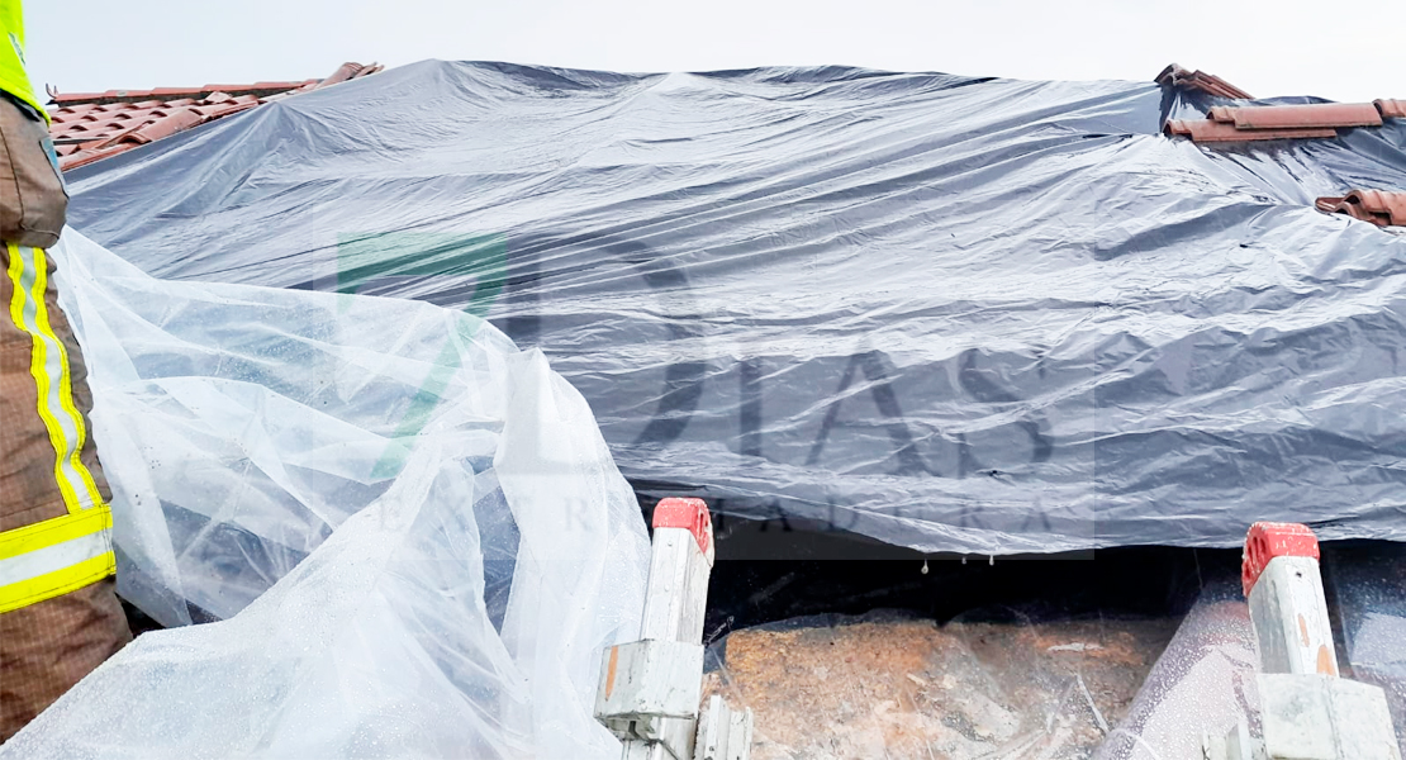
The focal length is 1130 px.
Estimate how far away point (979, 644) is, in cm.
212.1
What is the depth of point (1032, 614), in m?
2.166
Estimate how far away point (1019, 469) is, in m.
2.086
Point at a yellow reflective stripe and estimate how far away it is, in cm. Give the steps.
Position in the image: (65, 384)
Edge pixels: (34, 248), (93, 502)
Size in the image = √((93 − 34)² + (502 − 248)²) = 261 px
Actual size ≈ 40.0 cm
Distance from the camera = focal length × actual size ÷ size in the image = 1130 × 40.0 ÷ 261 = 173.2 cm
